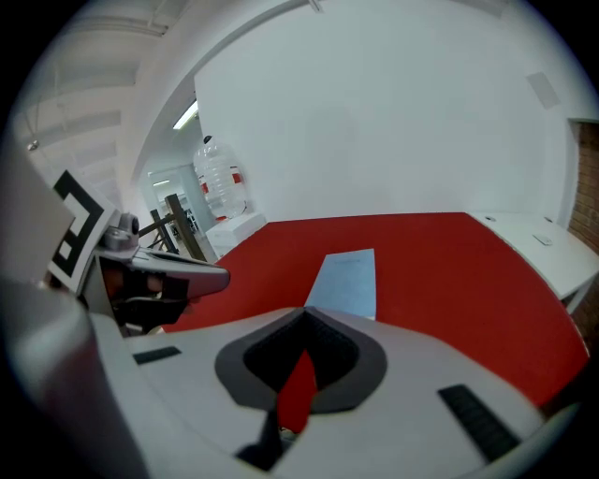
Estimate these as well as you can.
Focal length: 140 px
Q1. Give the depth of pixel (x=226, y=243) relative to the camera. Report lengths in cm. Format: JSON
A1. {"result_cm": 78.7}

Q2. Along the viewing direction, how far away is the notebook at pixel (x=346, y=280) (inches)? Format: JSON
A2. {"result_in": 13.2}

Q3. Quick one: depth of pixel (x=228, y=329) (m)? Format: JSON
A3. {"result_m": 0.066}

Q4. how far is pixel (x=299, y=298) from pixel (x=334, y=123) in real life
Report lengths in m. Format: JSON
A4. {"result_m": 0.742}

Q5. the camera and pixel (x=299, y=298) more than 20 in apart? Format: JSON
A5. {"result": false}

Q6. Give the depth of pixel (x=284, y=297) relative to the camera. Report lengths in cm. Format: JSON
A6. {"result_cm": 34.3}

